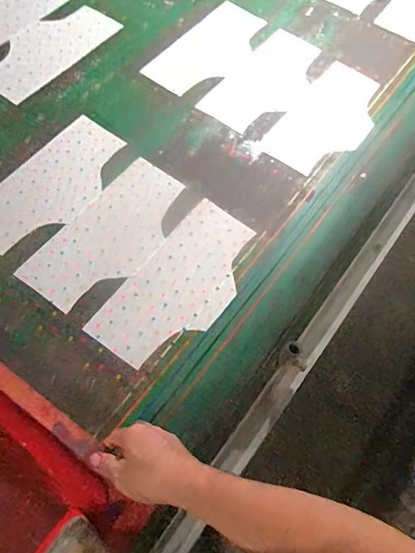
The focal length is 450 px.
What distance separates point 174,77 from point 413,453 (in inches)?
55.59

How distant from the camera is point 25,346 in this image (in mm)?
664

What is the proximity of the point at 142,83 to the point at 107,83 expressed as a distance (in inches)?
2.81

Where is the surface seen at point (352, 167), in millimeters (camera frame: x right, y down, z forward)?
(278, -209, 869)

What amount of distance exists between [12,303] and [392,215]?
2.173 ft

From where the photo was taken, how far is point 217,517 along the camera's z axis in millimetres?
441

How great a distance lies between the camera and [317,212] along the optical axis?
814mm

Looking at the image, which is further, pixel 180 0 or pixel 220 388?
pixel 180 0

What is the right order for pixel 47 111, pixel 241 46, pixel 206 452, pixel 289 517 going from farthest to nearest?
pixel 241 46 > pixel 47 111 > pixel 206 452 > pixel 289 517

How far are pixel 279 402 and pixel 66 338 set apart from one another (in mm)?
332

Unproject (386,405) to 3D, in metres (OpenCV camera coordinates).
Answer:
(0.658, 0.473, 1.650)

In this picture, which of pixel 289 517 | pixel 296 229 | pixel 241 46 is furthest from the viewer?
pixel 241 46

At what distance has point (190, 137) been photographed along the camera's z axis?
0.88 metres

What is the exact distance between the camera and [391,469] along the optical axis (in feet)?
5.02

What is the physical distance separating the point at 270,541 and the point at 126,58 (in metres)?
0.93

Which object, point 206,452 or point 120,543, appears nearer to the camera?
point 120,543

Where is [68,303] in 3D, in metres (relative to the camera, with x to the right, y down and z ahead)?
(-0.217, 0.043, 0.704)

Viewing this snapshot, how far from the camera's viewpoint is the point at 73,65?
95.4cm

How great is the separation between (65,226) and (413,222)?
65.08 inches

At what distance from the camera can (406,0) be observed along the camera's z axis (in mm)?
1120

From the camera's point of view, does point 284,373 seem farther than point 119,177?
No

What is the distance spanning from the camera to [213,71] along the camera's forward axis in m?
0.97

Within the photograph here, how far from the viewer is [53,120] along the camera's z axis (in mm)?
880
